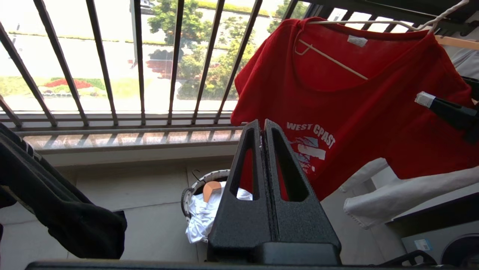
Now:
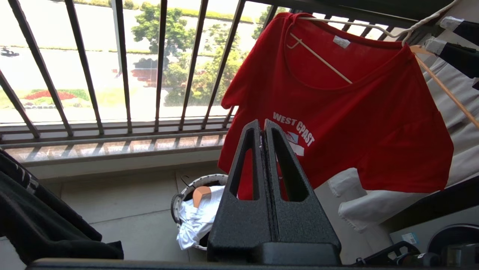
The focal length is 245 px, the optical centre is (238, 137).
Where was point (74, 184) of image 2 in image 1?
[88, 173]
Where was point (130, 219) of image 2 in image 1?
[140, 210]
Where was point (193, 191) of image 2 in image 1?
[203, 185]
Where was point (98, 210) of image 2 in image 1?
[110, 199]
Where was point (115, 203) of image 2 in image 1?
[126, 193]
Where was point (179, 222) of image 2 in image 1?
[189, 215]
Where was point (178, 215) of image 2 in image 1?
[188, 209]
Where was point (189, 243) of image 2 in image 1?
[198, 237]
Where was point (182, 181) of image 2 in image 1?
[193, 175]
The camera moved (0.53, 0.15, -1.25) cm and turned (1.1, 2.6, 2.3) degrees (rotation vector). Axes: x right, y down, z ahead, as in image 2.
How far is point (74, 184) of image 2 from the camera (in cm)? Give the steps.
Same point in image 1: (88, 173)
Lens distortion: small
With the camera's turn undone = (88, 173) rotated by (-1.1, -2.6, -2.3) degrees = (73, 185)
Shift in x = 73 - 74 = -1 px, too small to triangulate
Depth by eye ≈ 130.8 cm
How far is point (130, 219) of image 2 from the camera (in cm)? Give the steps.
Same point in image 1: (140, 210)
Lens distortion: small
With the camera's turn undone = (140, 210) rotated by (-1.1, -2.6, -2.3) degrees = (129, 221)
Shift in y = 221 - 219 = 2 px, too small to triangulate
Depth by eye ≈ 127.6 cm
